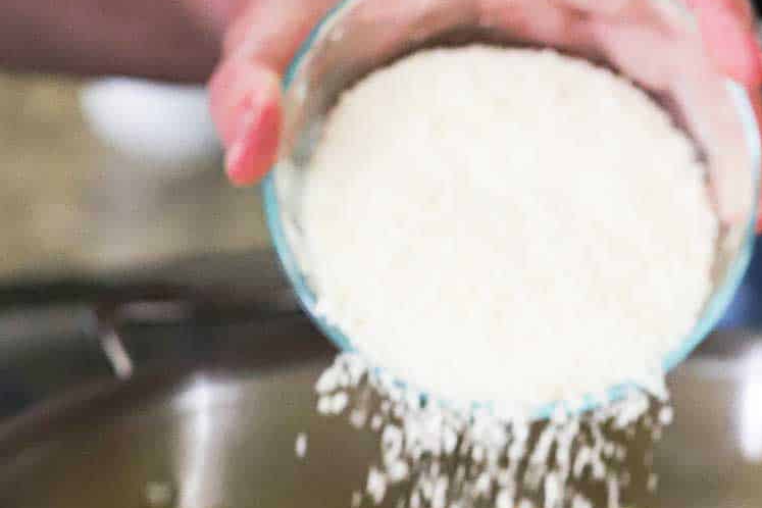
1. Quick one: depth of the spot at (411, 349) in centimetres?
80.4
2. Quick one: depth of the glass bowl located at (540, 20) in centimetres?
82.7
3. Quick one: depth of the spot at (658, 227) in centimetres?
81.7
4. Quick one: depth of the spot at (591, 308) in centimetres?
81.1
